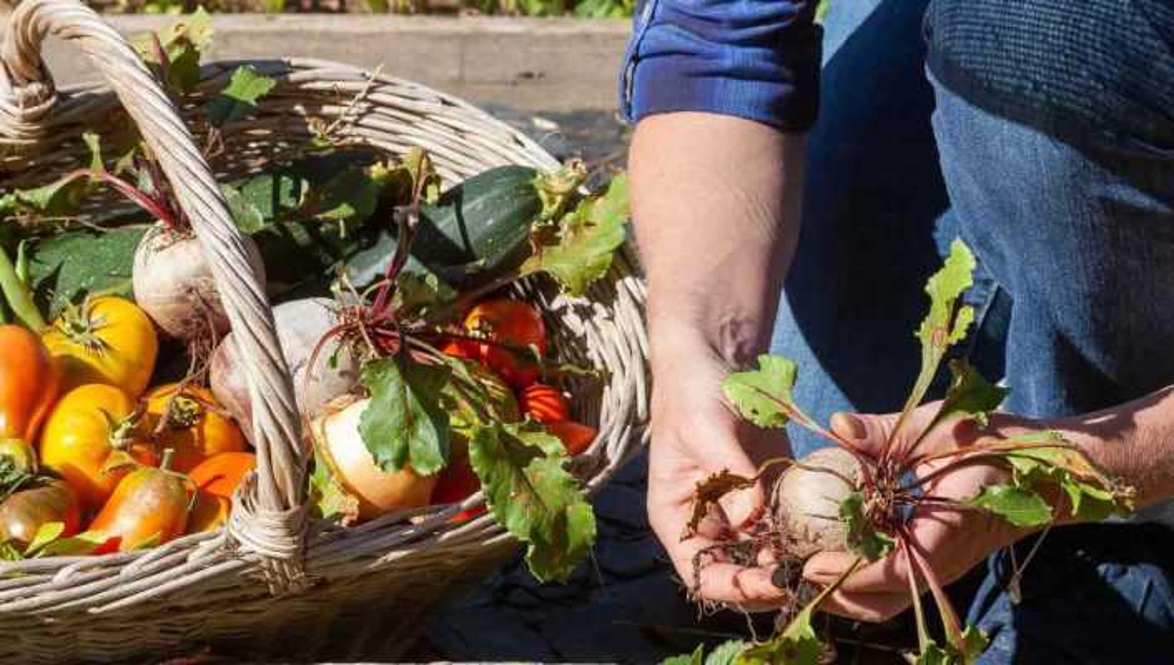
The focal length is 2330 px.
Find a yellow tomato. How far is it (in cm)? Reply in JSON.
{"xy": [93, 441], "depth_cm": 131.1}
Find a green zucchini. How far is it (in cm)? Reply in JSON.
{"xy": [489, 220], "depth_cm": 143.5}
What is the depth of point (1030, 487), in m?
1.06
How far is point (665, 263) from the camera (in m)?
1.23
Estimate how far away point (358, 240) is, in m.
1.48
